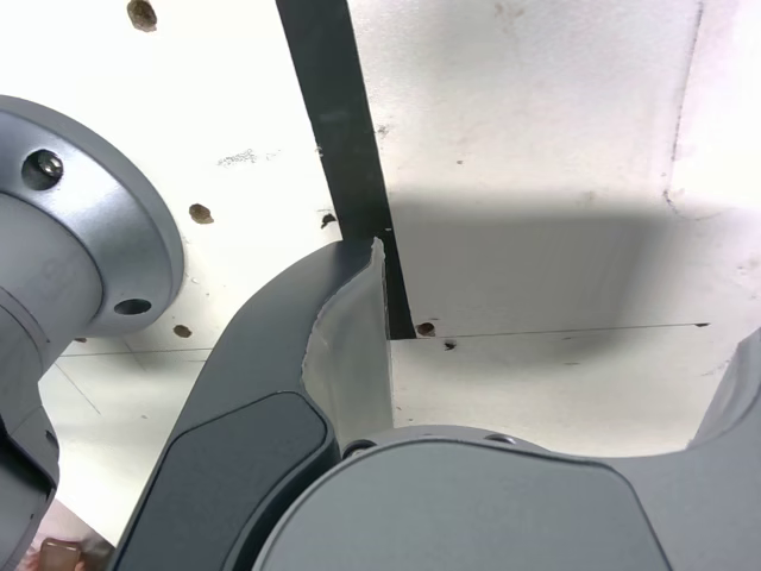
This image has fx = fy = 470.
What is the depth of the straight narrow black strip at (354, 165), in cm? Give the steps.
Real span: about 1.9 cm
Endpoints: (325, 174), (379, 159)
Span in the image = sqrt((379 - 325)^2 + (174 - 159)^2) = 56 px
Distance = focal length * real span / span in the image = 470 * 1.9 / 56 = 15.9 cm
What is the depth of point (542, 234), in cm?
16.6
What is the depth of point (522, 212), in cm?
16.2
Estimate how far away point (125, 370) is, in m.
0.243
